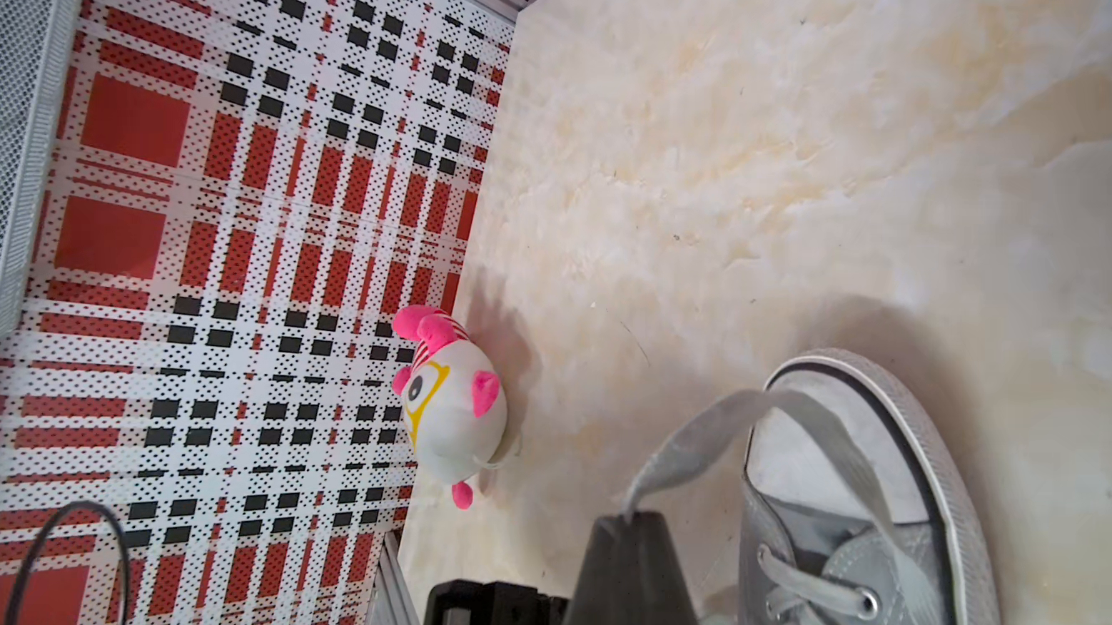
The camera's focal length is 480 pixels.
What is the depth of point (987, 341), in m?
0.181
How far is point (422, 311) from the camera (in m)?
0.530
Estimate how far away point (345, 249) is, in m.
0.627
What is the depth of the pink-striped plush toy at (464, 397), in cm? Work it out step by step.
Actual size ~ 9.0 cm
Edge pixels: (408, 417), (500, 385)
Size in pixels = sqrt((500 - 408)**2 + (417 - 385)**2) = 97 px
Distance from the camera = focal length * actual size / size in pixels = 480 * 9.0 / 97 = 44.5 cm
